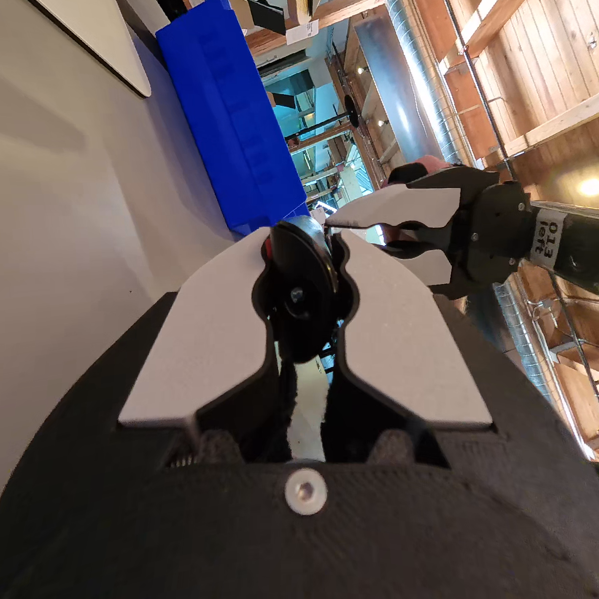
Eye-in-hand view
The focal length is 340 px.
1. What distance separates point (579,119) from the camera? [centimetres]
Roughly 237.3 centimetres from the viewpoint.
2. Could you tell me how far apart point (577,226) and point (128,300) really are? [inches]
roughly 9.9 inches
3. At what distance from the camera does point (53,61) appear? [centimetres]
Estimated at 16.3 centimetres.
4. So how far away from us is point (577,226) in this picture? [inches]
Close to 7.6 inches.
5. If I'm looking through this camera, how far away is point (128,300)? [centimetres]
Its depth is about 16.2 centimetres.
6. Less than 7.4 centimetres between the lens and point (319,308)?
no
